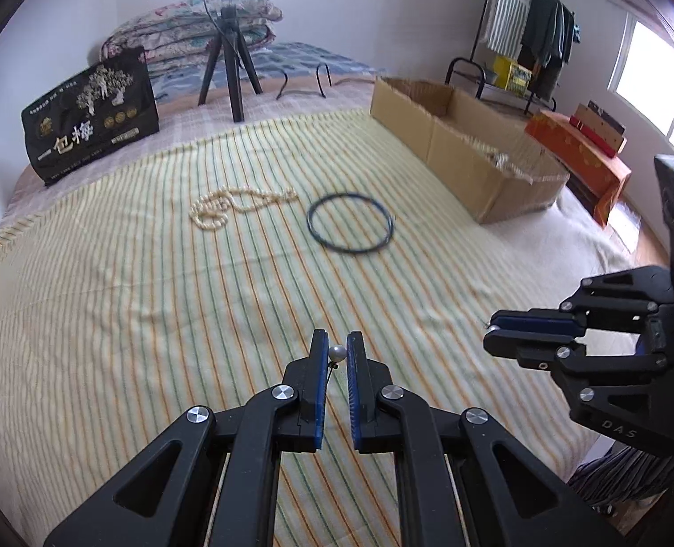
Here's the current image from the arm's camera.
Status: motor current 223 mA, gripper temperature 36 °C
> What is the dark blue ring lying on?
The dark blue ring is lying on the striped cloth that covers the bed.
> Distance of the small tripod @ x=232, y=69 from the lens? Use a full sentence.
The distance from the camera to the small tripod @ x=232, y=69 is 0.298 meters.
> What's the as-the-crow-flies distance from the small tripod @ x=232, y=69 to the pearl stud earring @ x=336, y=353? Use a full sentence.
The small tripod @ x=232, y=69 and the pearl stud earring @ x=336, y=353 are 0.409 meters apart.
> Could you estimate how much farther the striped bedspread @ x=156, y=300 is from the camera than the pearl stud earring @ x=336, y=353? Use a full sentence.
In this image, the striped bedspread @ x=156, y=300 is behind the pearl stud earring @ x=336, y=353 by roughly 0.032 meters.
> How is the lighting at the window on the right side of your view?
The window is very bright and looks washed out to white.
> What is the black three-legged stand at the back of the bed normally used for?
It is normally used to hold a camera, phone or similar device steady.
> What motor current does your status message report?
The status message reports a motor current of 223 mA.
